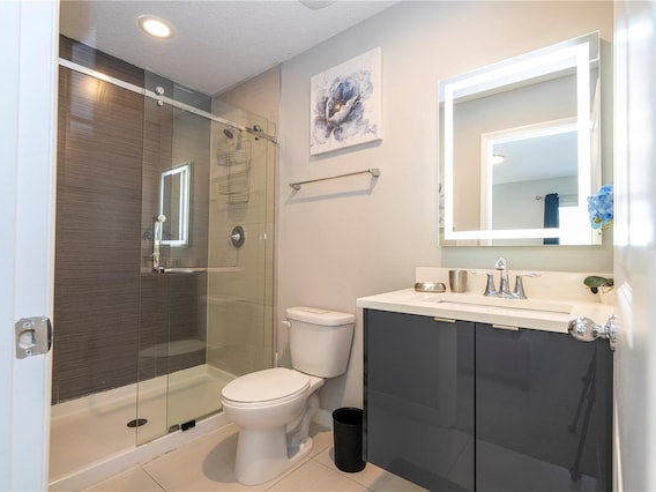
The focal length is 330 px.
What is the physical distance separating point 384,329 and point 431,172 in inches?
33.0

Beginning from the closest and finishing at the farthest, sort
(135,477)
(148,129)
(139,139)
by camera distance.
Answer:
1. (135,477)
2. (148,129)
3. (139,139)

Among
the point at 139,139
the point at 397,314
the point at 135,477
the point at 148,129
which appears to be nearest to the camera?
the point at 397,314

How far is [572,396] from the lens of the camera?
93cm

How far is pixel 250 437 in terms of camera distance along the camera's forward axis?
153 centimetres

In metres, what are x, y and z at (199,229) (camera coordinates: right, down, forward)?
(-0.83, -0.11, 2.11)

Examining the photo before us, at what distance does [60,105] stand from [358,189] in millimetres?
1876

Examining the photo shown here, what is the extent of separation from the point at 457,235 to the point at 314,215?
902mm

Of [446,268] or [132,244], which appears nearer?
[446,268]

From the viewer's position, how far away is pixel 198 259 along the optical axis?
210cm

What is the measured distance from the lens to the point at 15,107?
49 centimetres

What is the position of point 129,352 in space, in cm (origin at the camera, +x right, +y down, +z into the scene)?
(-140, 75, 229)

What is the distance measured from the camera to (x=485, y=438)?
1064mm

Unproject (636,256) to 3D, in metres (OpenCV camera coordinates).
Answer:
(0.24, 0.01, 0.27)

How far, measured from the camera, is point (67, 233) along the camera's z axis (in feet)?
6.57

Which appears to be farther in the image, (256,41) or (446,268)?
(256,41)

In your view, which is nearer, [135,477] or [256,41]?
[135,477]

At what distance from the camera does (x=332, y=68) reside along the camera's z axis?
204cm

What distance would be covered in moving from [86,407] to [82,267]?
2.93 feet

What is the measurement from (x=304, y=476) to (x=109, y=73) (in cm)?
273

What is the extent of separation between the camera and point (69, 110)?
200 cm

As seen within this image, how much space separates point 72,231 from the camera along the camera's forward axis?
2.02 metres

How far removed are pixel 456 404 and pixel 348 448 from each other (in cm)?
75
